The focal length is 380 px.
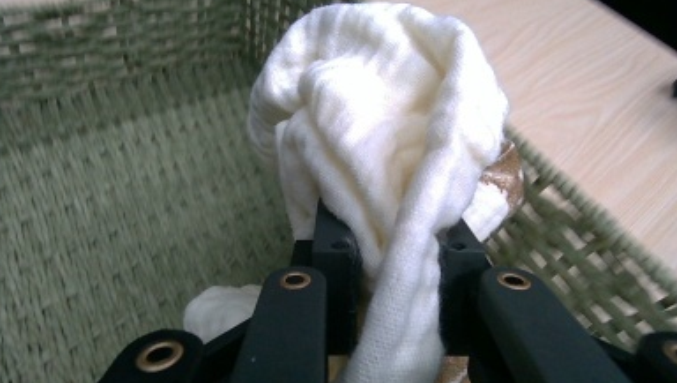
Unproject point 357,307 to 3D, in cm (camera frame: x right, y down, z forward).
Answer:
(0.4, 2.5, 8.3)

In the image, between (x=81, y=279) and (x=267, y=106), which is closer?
(x=267, y=106)

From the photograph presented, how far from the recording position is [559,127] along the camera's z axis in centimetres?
35.0

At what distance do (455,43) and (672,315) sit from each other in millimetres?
115

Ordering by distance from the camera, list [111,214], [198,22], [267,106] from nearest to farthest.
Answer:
[267,106] < [111,214] < [198,22]

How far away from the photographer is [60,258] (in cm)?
20.8

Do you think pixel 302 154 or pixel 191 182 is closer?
pixel 302 154

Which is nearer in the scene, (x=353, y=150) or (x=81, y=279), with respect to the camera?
(x=353, y=150)

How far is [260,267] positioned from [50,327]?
104 millimetres

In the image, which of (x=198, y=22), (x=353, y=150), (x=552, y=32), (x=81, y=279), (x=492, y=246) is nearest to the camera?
(x=353, y=150)

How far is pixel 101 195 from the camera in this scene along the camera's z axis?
232 mm

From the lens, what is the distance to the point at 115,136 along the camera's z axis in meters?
0.26

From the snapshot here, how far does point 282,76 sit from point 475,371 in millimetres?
99

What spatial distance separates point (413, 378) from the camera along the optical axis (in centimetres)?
7.1

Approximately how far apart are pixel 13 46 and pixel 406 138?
25.4 centimetres

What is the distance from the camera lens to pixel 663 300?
122mm

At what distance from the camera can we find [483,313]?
68mm

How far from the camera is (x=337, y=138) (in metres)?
0.09

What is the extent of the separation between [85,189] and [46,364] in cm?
9.8

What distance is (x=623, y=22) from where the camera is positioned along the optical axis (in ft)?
1.64

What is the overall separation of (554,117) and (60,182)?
1.305 ft

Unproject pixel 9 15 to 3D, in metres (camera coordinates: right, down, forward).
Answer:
(-0.179, -0.096, 0.213)

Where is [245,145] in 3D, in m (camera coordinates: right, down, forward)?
(-0.064, -0.032, 0.269)
